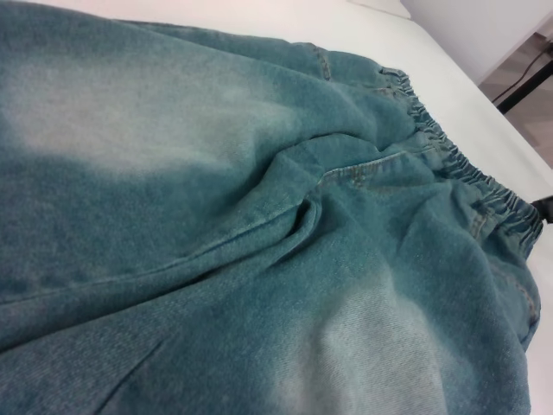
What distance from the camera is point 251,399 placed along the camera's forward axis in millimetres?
223

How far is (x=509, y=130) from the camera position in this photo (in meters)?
0.781

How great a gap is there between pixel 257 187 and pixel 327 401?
122 mm

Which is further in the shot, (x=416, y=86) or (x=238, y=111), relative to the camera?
(x=416, y=86)

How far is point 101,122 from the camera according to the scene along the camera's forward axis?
27.9cm

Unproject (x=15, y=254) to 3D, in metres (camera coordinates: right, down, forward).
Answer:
(-0.094, 0.016, 0.196)

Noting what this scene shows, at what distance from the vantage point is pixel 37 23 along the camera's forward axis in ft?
0.911

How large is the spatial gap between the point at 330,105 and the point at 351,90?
5.5cm

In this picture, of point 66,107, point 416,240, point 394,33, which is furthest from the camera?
point 394,33

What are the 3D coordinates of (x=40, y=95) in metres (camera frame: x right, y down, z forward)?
(-0.116, -0.058, 0.268)

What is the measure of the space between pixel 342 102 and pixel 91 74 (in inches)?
7.20

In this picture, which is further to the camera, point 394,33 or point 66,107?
point 394,33

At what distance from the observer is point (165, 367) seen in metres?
0.202

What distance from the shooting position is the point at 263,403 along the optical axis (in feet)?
0.739

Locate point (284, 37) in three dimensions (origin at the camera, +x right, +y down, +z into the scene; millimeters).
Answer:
(13, -167, 510)

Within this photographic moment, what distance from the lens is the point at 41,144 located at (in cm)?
24.7

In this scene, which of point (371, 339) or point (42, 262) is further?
point (371, 339)

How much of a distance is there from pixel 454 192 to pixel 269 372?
28.1 cm

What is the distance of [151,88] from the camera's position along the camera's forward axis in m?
0.316

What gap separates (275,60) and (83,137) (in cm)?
20.9

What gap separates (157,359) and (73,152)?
0.372 ft

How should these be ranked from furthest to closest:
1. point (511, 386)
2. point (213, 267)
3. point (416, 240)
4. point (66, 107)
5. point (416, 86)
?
point (416, 86) > point (416, 240) > point (511, 386) > point (66, 107) > point (213, 267)

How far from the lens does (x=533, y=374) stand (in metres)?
0.382
